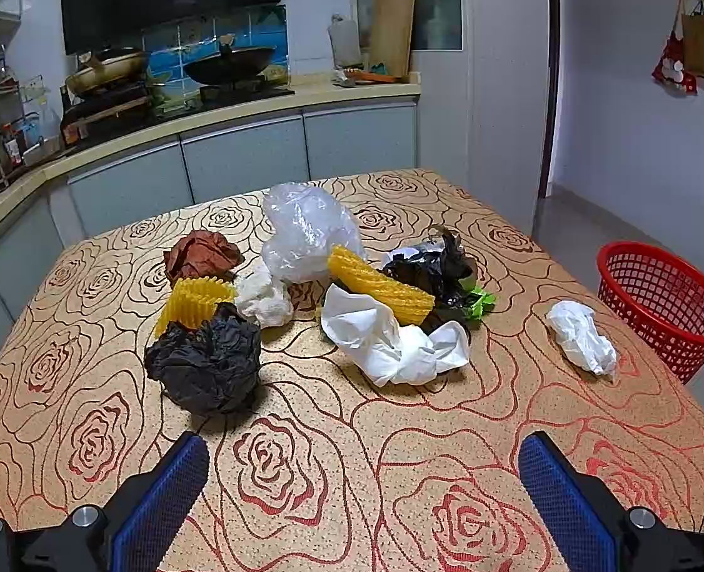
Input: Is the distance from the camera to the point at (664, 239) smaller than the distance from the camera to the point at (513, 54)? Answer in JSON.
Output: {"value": false}
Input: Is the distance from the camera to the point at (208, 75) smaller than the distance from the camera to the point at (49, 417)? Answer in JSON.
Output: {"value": false}
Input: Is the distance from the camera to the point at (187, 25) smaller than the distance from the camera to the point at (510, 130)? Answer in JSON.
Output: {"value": false}
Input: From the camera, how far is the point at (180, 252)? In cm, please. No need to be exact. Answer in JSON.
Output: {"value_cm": 35}
